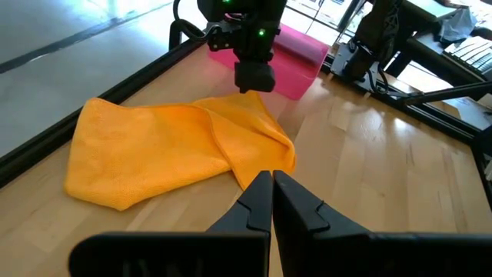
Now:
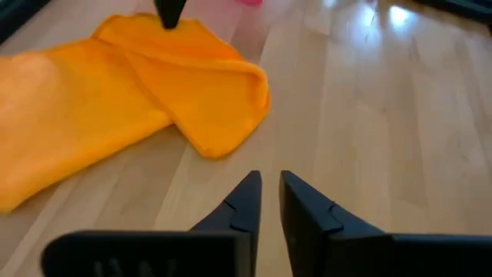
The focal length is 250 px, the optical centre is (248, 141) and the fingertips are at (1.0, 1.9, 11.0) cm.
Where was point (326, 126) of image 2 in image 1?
[337, 197]
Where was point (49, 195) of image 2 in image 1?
[143, 206]
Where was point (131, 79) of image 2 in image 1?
[206, 134]
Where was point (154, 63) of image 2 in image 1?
[224, 126]
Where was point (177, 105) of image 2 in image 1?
[234, 155]
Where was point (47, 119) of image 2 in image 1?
[149, 153]
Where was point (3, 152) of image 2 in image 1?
[123, 170]
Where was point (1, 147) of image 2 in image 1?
[122, 166]
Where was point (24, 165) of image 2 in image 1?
[135, 181]
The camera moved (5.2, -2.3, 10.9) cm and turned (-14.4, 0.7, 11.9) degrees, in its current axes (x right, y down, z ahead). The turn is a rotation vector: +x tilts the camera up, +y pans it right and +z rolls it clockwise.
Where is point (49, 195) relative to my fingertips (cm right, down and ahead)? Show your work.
In image 1: (143, 206)
Lens distortion: small
With the camera's turn undone = (143, 206) rotated by (14.4, -0.7, -11.9) degrees = (153, 162)
Shift in x = 153 - 49 = 104 px
Pixels from centre = 153 - 248 = -95 px
Depth = (focal length * move right - pixels from centre * move ahead) / shift = (250 * 5.2 - (-95) * 10.9) / 104 = (1300 - (-1035.5)) / 104 = 2335.5 / 104 = 22.5 cm
Right of the camera ≈ -18.1 cm
Down from the camera ≈ 5.0 cm
Offset = (right, down, depth) - fingertips = (-18.1, 5.0, 22.5) - (1.0, 1.9, 11.0) = (-19.1, 3.1, 11.5) cm
Between the fingers? no
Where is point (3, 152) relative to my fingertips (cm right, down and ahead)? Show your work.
In image 1: (123, 170)
Lens distortion: small
With the camera's turn undone = (123, 170) rotated by (14.4, -0.7, -11.9) degrees = (123, 133)
Shift in x = 123 - 3 = 120 px
Pixels from centre = 123 - 248 = -125 px
Depth = (focal length * move right - pixels from centre * move ahead) / shift = (250 * 5.2 - (-125) * 10.9) / 120 = (1300 - (-1362.5)) / 120 = 2662.5 / 120 = 22.2 cm
Right of the camera ≈ -22.0 cm
Down from the camera ≈ 1.0 cm
Offset = (right, down, depth) - fingertips = (-22.0, 1.0, 22.2) - (1.0, 1.9, 11.0) = (-23.0, -0.9, 11.2) cm
Between the fingers? no
